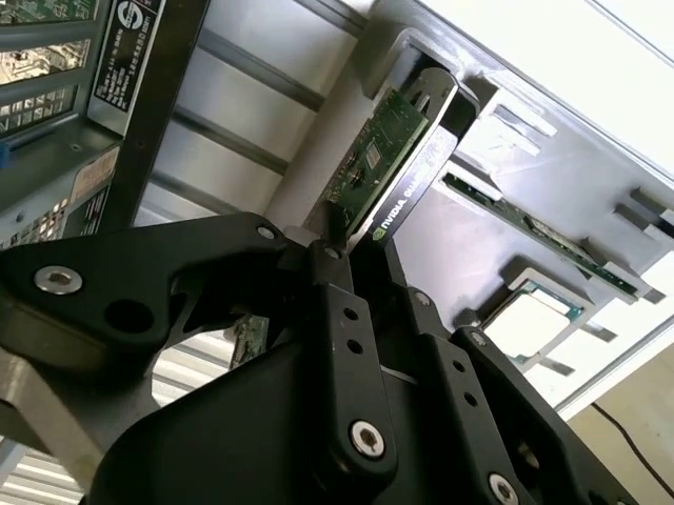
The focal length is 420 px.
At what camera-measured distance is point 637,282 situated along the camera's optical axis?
226mm

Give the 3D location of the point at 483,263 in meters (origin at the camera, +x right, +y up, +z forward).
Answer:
(0.089, -0.007, 0.249)

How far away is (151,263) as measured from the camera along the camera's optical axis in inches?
3.10

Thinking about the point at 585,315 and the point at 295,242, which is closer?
the point at 295,242

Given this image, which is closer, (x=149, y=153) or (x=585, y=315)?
(x=149, y=153)

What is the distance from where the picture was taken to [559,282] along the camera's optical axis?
0.833 feet

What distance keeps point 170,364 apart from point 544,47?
1.008 ft

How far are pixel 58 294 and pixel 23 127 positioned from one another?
0.131m

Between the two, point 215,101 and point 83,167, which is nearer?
point 83,167

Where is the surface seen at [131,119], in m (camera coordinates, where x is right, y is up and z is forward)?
(-0.096, 0.062, 0.194)

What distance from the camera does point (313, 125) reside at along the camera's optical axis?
212mm

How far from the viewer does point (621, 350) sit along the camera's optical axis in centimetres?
29.5

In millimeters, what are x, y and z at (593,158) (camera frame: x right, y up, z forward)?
(134, 49, 215)

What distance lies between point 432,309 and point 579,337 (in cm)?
22.3

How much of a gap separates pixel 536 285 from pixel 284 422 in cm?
21.7

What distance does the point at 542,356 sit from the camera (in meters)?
0.291

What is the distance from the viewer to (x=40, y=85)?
0.499 feet

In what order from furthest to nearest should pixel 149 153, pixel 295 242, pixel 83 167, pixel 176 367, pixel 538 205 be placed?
pixel 176 367 → pixel 538 205 → pixel 149 153 → pixel 83 167 → pixel 295 242

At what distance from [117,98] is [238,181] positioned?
70 mm

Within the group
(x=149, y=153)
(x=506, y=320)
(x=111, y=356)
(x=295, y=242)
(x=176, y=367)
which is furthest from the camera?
(x=176, y=367)

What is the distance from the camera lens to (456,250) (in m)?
0.245

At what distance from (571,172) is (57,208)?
24.4cm

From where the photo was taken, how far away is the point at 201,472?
0.054 m
